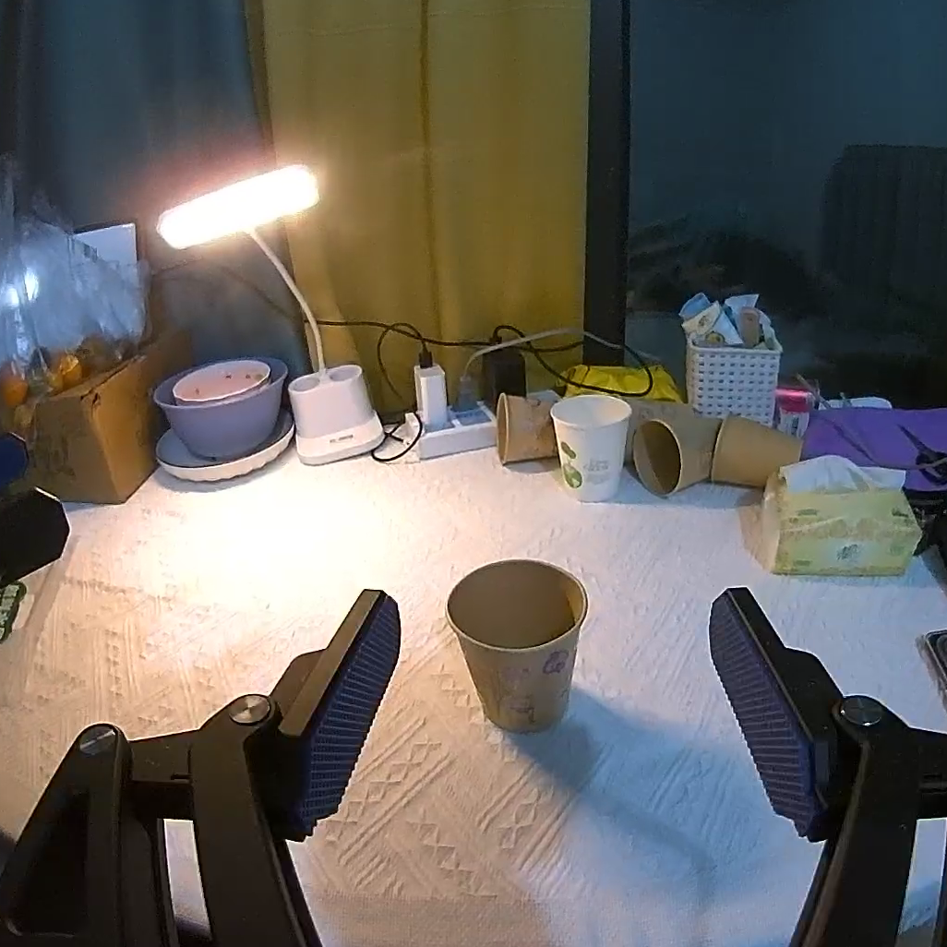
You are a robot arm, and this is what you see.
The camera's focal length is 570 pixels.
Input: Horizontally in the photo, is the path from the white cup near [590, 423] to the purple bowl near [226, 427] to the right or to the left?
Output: Left.
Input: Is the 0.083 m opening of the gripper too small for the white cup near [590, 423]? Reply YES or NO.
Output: NO.
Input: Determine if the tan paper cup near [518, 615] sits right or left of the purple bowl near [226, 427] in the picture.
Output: Right.
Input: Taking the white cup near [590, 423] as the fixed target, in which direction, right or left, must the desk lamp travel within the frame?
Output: Right.
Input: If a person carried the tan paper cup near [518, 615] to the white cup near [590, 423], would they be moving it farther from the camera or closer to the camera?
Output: Farther.
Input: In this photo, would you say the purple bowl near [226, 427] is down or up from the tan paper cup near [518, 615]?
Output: Up.
